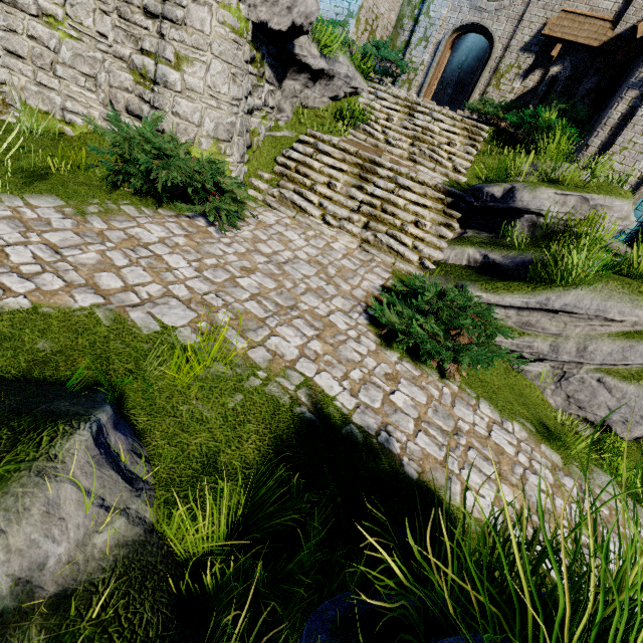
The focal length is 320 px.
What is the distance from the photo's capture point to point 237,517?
232 centimetres

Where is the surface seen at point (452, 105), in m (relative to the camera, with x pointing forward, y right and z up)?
(18.17, 7.41, 12.18)

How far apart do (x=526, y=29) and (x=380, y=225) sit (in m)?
11.2

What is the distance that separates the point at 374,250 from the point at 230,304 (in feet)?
12.6

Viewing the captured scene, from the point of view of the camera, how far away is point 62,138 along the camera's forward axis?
6598mm

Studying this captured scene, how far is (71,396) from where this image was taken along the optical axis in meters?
2.25

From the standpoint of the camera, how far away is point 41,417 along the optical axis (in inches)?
69.2

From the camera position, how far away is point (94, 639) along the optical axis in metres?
1.34

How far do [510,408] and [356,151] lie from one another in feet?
23.8

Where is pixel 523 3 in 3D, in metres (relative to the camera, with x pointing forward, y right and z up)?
(11.58, 7.29, 11.45)

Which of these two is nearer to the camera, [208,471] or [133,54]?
[208,471]

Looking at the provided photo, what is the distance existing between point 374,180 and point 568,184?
4.18 metres

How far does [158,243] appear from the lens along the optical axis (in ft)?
15.5

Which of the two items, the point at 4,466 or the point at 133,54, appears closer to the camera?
the point at 4,466

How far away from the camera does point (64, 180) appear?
5.12 meters

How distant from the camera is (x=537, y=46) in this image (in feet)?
38.3

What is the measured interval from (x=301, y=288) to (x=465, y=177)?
745 centimetres

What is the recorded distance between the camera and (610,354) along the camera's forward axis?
5.23 m

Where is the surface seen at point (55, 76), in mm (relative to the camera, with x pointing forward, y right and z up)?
(6430, -5315, 4893)

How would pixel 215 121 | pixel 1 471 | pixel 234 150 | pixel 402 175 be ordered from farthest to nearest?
pixel 402 175
pixel 234 150
pixel 215 121
pixel 1 471

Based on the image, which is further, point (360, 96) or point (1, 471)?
point (360, 96)

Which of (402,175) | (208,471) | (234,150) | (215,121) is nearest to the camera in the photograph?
(208,471)

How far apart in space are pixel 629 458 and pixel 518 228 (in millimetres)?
4507
